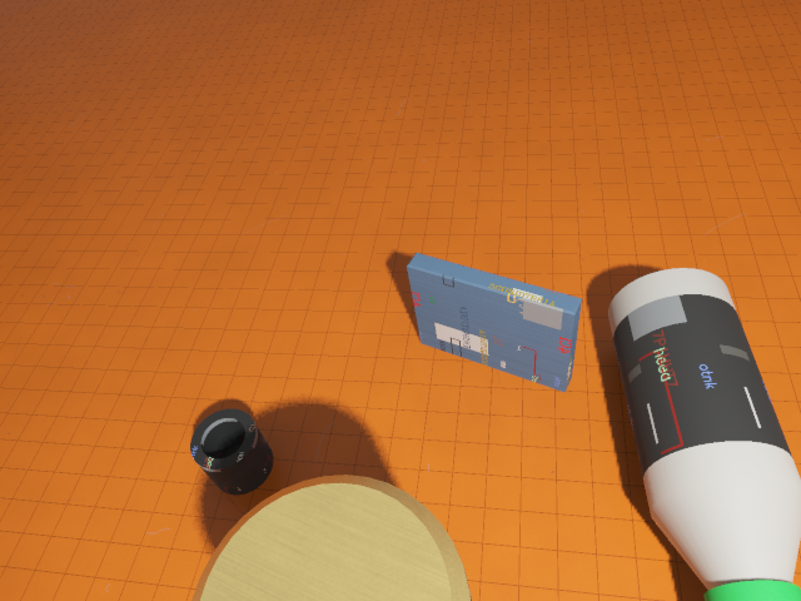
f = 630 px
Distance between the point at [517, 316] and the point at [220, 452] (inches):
6.1
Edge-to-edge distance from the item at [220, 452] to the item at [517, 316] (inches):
3.7
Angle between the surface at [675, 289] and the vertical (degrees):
82
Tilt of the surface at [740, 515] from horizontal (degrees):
28
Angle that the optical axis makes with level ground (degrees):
49
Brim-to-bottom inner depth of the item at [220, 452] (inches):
1.0
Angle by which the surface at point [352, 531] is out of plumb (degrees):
90
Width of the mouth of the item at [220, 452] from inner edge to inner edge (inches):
0.8
